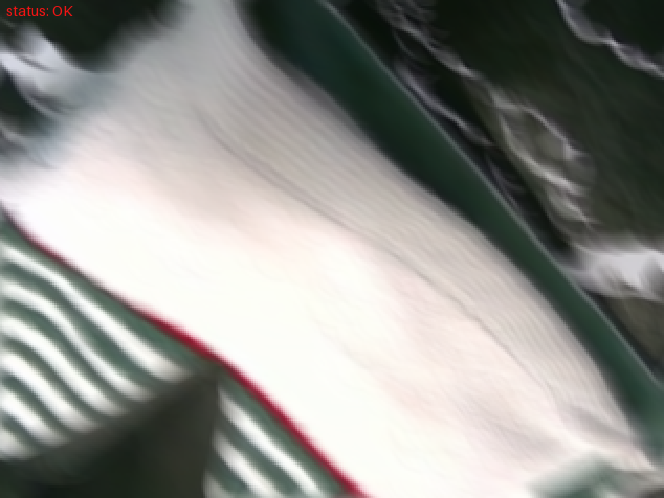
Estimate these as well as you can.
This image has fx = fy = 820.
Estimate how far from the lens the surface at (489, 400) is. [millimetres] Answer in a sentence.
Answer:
The surface at (489, 400) has a depth from the camera of 213 mm.
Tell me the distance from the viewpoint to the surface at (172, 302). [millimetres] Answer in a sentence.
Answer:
The camera sees the surface at (172, 302) at a depth of 215 mm.
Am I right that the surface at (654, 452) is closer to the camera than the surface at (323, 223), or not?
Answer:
no
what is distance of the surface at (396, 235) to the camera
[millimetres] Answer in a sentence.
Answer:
The distance between the lens and the surface at (396, 235) is 179 mm.
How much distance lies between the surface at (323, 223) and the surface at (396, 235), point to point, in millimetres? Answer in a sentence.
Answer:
The estimated distance from the surface at (396, 235) to the surface at (323, 223) is 16 mm.
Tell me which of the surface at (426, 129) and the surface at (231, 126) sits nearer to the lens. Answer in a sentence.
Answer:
Out of the surface at (426, 129) and the surface at (231, 126), closest to the camera is the surface at (231, 126).
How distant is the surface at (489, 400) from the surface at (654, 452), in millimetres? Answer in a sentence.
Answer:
From the surface at (654, 452) to the surface at (489, 400) it is 48 mm.
